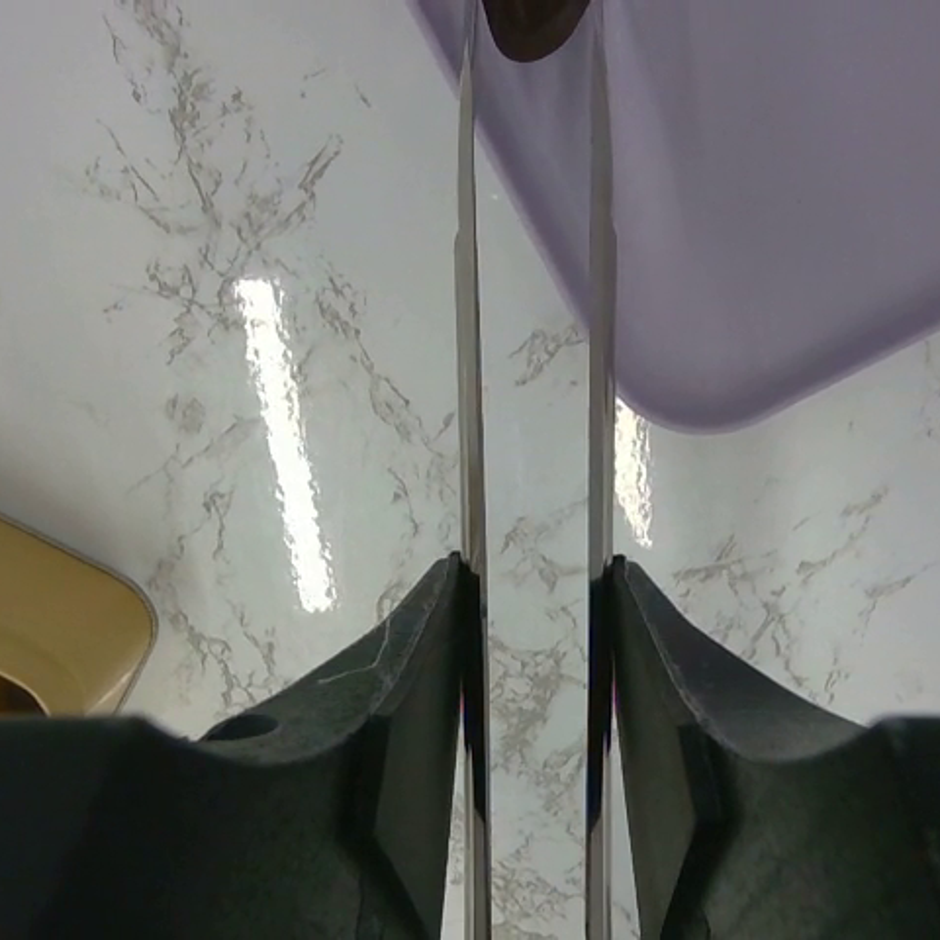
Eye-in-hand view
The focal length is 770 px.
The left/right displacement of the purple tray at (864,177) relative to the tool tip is 9.4 centimetres right.
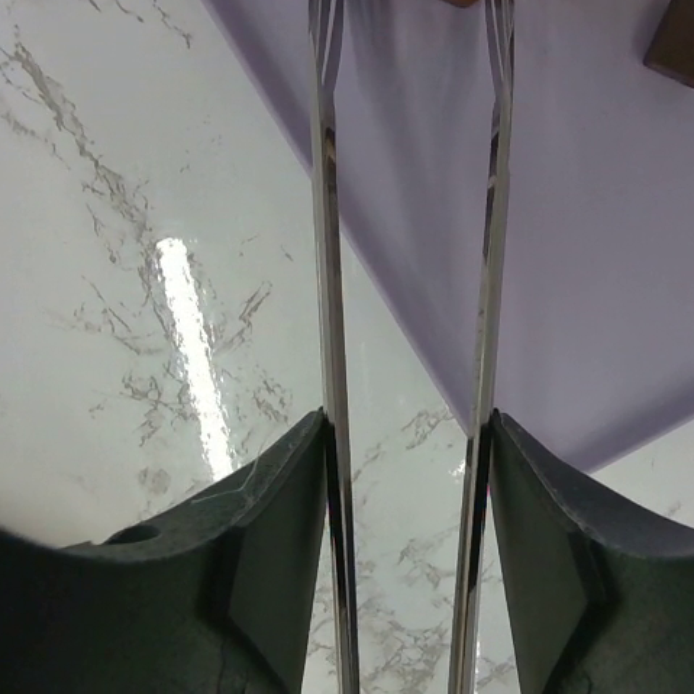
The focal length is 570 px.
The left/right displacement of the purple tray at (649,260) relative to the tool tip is 9.2 centimetres right.
